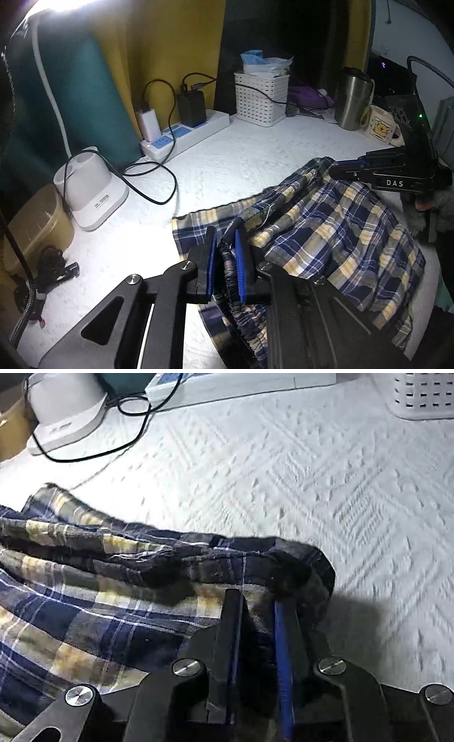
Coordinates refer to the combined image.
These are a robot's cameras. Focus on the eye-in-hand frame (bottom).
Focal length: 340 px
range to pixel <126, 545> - 15cm
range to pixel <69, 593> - 16cm
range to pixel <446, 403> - 20cm
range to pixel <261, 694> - 11cm
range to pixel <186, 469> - 25cm
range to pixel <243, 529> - 20cm
